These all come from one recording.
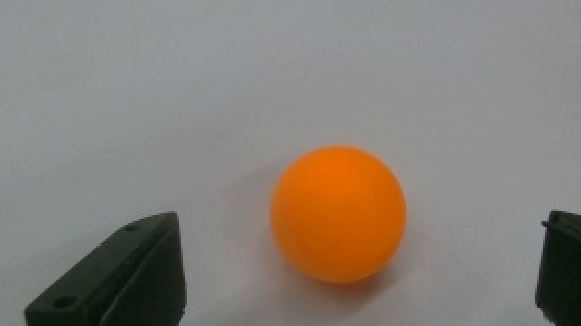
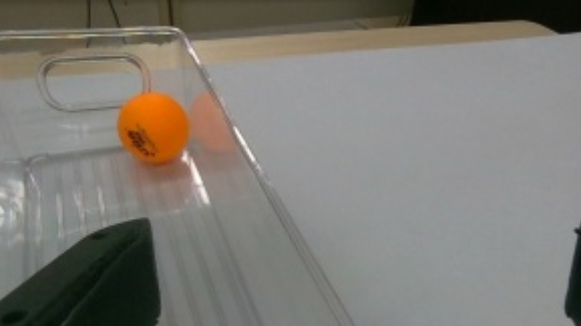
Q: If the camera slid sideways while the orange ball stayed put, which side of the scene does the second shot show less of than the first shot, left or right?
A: left
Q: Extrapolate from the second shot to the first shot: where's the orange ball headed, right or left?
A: right
